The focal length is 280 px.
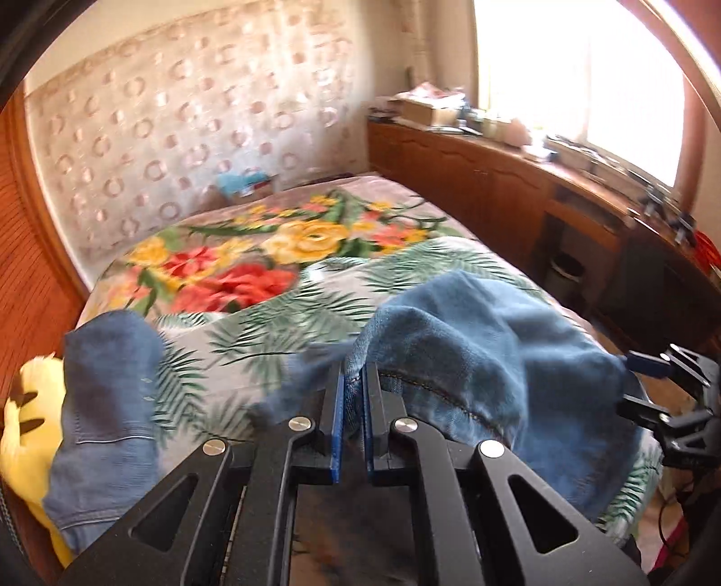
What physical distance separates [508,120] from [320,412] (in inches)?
70.31

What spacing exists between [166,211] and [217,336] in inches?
67.40

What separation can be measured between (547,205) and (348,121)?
145.5cm

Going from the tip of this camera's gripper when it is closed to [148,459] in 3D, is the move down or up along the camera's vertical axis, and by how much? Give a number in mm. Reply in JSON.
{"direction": "down", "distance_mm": 96}

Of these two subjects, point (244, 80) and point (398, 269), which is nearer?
point (398, 269)

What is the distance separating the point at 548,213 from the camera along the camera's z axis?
1.03 metres

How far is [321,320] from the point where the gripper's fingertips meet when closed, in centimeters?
18.3

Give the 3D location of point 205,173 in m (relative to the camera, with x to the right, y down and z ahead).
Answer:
(-0.965, -0.843, 1.477)

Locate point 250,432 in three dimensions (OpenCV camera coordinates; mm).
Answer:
(-91, 114, 215)

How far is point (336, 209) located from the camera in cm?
109.2

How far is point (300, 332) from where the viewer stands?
0.30 metres

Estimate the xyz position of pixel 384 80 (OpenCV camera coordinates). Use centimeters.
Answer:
(22.9, -168.5, 159.7)

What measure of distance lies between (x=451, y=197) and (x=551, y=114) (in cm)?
85.3

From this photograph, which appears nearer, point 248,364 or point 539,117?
point 248,364

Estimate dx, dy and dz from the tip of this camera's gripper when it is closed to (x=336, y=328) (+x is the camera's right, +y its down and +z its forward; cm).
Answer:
(-1.9, -0.8, 17.0)

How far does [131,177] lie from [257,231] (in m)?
1.18

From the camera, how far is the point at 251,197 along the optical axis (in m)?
1.51

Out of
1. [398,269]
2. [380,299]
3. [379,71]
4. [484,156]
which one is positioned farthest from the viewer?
[379,71]

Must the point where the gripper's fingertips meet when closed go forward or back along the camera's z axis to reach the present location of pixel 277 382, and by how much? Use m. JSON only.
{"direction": "forward", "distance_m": 0.122}

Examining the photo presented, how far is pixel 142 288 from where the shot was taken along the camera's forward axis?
72.0 cm

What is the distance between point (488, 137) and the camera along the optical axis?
131.5 cm

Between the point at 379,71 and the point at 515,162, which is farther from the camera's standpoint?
the point at 379,71

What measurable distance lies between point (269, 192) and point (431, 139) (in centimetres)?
103.1

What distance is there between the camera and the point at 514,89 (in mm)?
1108

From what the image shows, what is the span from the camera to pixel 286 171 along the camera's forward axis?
173.7 centimetres

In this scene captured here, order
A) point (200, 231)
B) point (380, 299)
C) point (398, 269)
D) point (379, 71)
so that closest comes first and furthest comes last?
1. point (380, 299)
2. point (398, 269)
3. point (200, 231)
4. point (379, 71)

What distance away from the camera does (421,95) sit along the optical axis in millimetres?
1403
